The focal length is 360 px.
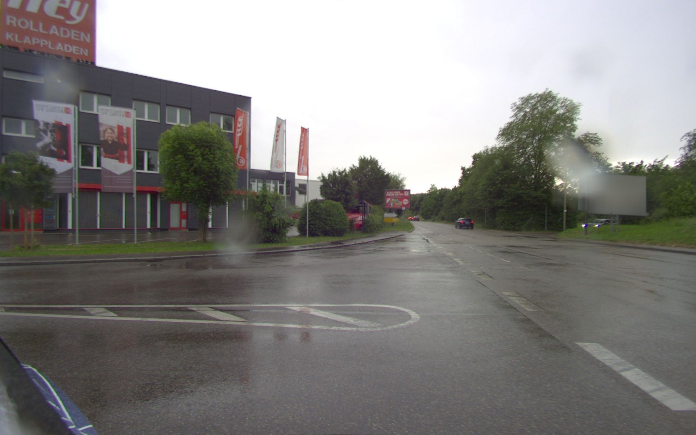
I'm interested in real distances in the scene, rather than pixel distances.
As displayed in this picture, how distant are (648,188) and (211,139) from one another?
2818 centimetres

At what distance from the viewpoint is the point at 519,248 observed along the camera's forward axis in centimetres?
1853

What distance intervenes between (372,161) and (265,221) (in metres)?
41.1

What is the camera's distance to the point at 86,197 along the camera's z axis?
26441mm

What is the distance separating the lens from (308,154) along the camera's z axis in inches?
929

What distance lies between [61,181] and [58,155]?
1.17 metres

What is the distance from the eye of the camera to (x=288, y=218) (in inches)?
787

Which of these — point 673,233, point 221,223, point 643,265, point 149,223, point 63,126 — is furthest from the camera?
point 221,223

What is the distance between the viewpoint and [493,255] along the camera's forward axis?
569 inches

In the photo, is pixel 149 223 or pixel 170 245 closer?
pixel 170 245

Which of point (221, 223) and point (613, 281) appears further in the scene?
point (221, 223)

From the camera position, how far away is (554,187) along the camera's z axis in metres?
43.3

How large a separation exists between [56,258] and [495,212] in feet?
146

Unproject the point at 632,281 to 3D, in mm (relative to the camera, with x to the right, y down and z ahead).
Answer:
(6266, 1382, 7827)

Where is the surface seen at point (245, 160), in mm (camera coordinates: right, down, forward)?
(-5247, -2957, 19548)

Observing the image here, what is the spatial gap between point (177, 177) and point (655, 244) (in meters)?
24.9

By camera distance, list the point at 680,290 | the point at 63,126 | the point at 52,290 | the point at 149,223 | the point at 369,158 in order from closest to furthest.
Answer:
the point at 680,290 < the point at 52,290 < the point at 63,126 < the point at 149,223 < the point at 369,158

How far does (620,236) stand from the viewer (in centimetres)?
2279

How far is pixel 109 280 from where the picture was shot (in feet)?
28.9

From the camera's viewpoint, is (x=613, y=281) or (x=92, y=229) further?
(x=92, y=229)

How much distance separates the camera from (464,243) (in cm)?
2211

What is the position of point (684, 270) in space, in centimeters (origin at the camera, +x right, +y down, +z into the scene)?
(905, 141, 958)

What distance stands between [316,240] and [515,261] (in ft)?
41.5
